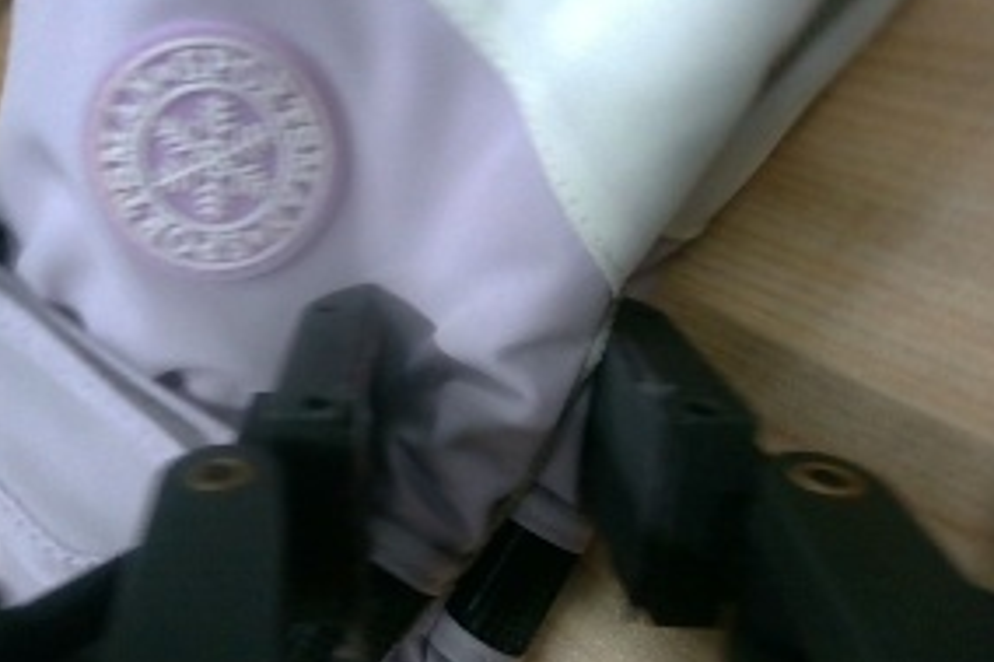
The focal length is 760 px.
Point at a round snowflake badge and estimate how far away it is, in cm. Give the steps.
Pixel: (215, 138)
Edge pixels: (126, 62), (305, 240)
Apparent span = sqrt((305 - 126)^2 + (240 - 62)^2) = 252 px
True span: about 3.1 cm
Distance = focal length * true span / apparent span = 760 * 3.1 / 252 = 9.3 cm
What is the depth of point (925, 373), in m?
0.095
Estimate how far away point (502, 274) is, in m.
0.088
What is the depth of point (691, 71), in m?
0.081
